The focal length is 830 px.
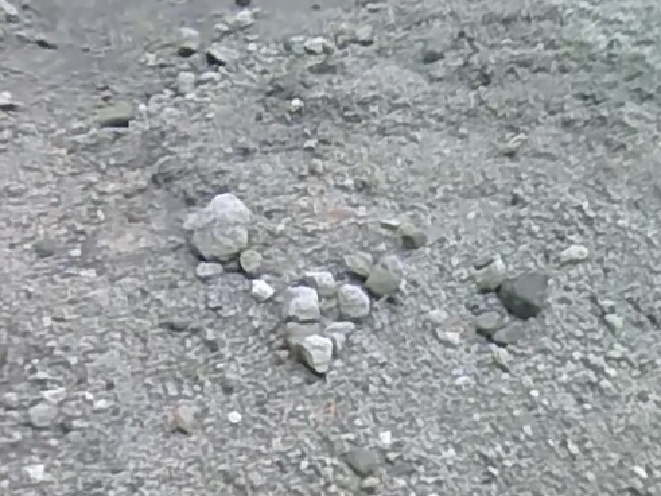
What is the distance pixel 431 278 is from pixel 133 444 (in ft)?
2.09

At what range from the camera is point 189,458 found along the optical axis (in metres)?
1.37

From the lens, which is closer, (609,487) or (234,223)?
(609,487)

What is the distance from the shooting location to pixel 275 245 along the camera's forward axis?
1761mm

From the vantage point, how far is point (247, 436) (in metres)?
1.39

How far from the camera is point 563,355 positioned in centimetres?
145.7

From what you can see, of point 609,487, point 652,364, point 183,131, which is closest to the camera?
point 609,487

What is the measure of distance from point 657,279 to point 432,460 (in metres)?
0.58

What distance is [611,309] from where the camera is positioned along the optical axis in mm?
1523

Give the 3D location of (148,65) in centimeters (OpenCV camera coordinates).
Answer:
(-63.2, -63.5, 285.6)

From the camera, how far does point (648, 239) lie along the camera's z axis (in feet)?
5.33

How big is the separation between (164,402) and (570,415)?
702 millimetres

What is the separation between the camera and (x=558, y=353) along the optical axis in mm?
1458

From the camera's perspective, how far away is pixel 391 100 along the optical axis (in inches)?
90.50

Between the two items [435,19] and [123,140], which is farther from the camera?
[435,19]

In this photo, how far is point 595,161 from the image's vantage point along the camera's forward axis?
1820 millimetres

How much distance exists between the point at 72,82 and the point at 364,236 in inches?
59.39

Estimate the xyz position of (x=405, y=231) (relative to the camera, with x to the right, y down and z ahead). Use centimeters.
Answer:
(15.6, -3.5, 171.8)

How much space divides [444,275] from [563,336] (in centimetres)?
25.8

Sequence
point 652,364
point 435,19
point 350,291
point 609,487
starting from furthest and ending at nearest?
point 435,19
point 350,291
point 652,364
point 609,487

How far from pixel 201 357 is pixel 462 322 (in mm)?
493

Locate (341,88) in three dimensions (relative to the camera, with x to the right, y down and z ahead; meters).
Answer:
(0.030, -0.450, 2.332)
